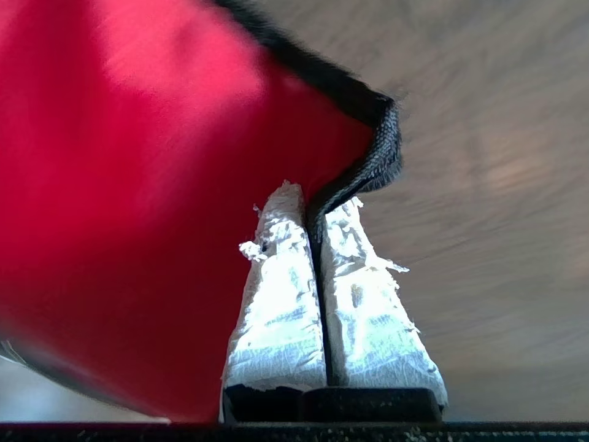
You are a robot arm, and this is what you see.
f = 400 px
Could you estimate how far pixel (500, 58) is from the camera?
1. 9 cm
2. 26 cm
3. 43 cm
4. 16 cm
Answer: 2.
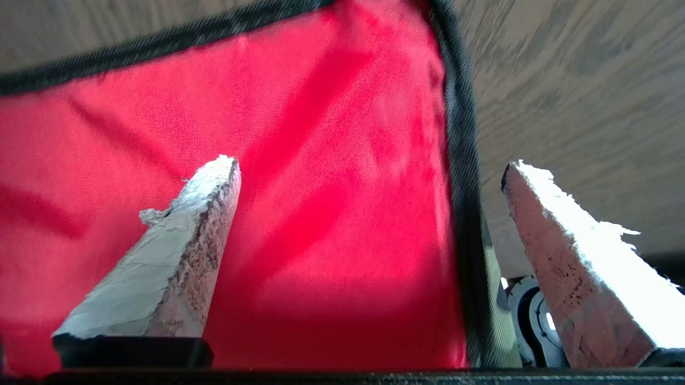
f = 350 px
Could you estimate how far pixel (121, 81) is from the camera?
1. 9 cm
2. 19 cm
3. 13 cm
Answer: 2.
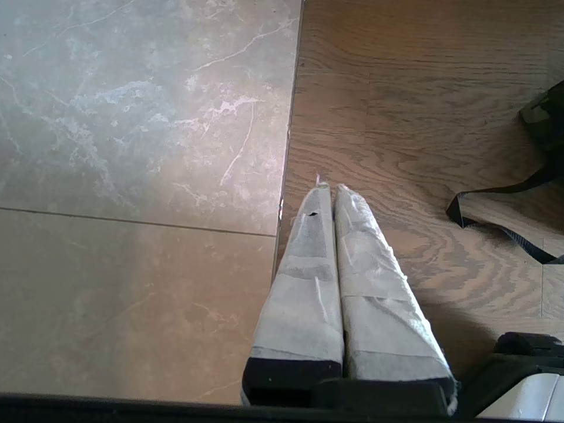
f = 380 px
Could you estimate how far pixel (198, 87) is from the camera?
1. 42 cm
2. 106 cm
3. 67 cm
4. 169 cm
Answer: 3.
